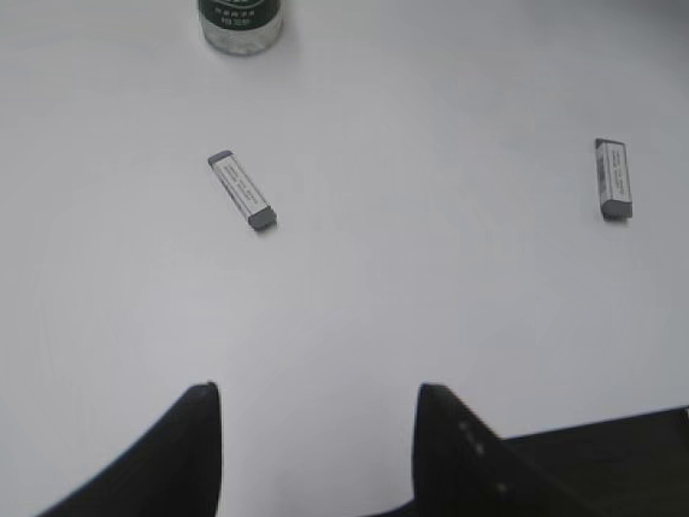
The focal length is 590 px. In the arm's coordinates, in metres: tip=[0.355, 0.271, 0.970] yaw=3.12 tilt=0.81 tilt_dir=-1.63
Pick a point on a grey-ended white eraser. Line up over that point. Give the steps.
Grey-ended white eraser: at (612, 153)
Spot straight below the gripper: (290, 497)
Offset right in the picture ~ 0.205 m
Offset up in the picture ~ 0.213 m
Picture right, in the arm's axes = (cos(yaw), sin(yaw)) = (cos(3.12), sin(3.12)) = (-1.000, 0.022)
Picture up, in the arm's axes = (-sin(yaw), cos(yaw)) = (-0.022, -1.000)
Move = offset right * picture right + offset up * picture up = 0.205 * (-1.000, 0.022) + 0.213 * (-0.022, -1.000) = (-0.210, -0.208) m
New position = tip + move = (0.355, 0.271) + (-0.210, -0.208) = (0.145, 0.063) m
Length of the move = sqrt((-0.210)**2 + (-0.208)**2) = 0.296 m
Already lined up (within 0.02 m)? 0.296 >= 0.02, so no
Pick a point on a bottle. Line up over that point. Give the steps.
Bottle: at (240, 27)
Spot straight below the gripper: (290, 497)
Offset right in the picture ~ -0.041 m
Offset up in the picture ~ 0.294 m
Picture right, in the arm's axes = (cos(yaw), sin(yaw)) = (cos(3.12), sin(3.12)) = (-1.000, 0.022)
Picture up, in the arm's axes = (-sin(yaw), cos(yaw)) = (-0.022, -1.000)
Move = offset right * picture right + offset up * picture up = -0.041 * (-1.000, 0.022) + 0.294 * (-0.022, -1.000) = (0.035, -0.295) m
New position = tip + move = (0.355, 0.271) + (0.035, -0.295) = (0.390, -0.024) m
Length of the move = sqrt(0.035**2 + (-0.295)**2) = 0.297 m
Already lined up (within 0.02 m)? 0.297 >= 0.02, so no
